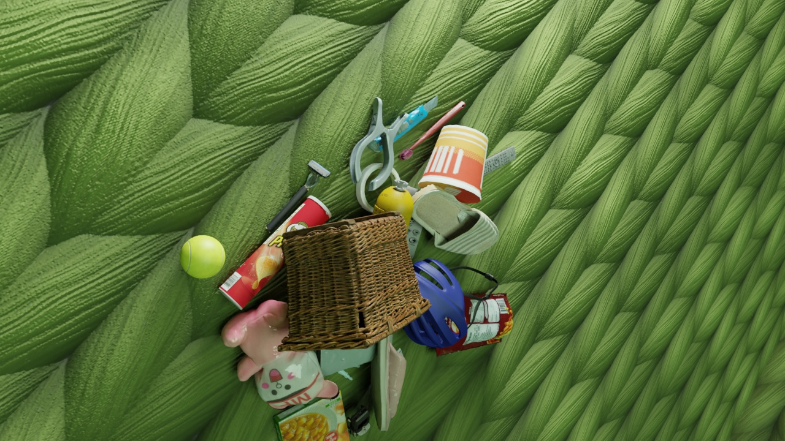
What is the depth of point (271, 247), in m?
0.91
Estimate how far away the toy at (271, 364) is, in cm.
95.0
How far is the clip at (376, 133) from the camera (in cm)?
100.4
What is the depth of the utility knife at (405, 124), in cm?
106.5
